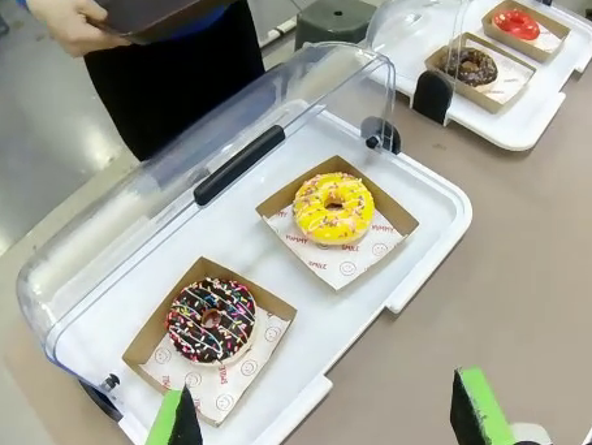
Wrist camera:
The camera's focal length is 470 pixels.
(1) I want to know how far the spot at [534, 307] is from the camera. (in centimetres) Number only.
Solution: 48.5
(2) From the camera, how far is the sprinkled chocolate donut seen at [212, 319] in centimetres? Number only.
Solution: 46.7
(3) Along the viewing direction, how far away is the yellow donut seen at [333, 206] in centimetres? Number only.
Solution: 56.6
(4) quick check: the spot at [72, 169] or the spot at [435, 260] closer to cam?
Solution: spot at [435, 260]
